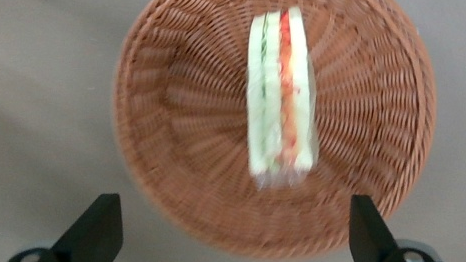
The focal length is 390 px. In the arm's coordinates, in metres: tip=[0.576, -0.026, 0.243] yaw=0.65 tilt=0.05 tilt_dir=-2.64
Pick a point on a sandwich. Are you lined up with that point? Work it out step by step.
Sandwich: at (281, 97)
Where the gripper would land: (260, 117)
Gap right in the image ≈ 0.017 m
Gap up in the image ≈ 0.014 m
Image right, in the arm's axes = (cos(yaw), sin(yaw)) = (cos(0.65), sin(0.65)) = (0.796, 0.605)
Image up, in the arm's axes = (-sin(yaw), cos(yaw)) = (-0.605, 0.796)
Move = gap right × image right + gap up × image up = 0.017 × (0.796, 0.605) + 0.014 × (-0.605, 0.796) = (0.005, 0.021) m
New position = tip + move = (0.576, -0.026) + (0.005, 0.021) = (0.581, -0.005) m
Distance to move = √(0.005² + 0.021²) = 0.022 m
Lined up (within 0.02 m)? 0.022 ≥ 0.02, so no
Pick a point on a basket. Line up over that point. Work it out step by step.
Basket: at (164, 130)
Where the gripper would land: (260, 117)
Gap right in the image ≈ -0.105 m
Gap up in the image ≈ -0.039 m
Image right, in the arm's axes = (cos(yaw), sin(yaw)) = (cos(0.65), sin(0.65)) = (0.796, 0.605)
Image up, in the arm's axes = (-sin(yaw), cos(yaw)) = (-0.605, 0.796)
Move = gap right × image right + gap up × image up = -0.105 × (0.796, 0.605) + (-0.039) × (-0.605, 0.796) = (-0.060, -0.095) m
New position = tip + move = (0.576, -0.026) + (-0.060, -0.095) = (0.516, -0.121) m
Distance to move = √((-0.060)² + (-0.095)²) = 0.112 m
Lined up already (within 0.02 m)? 0.112 ≥ 0.02, so no
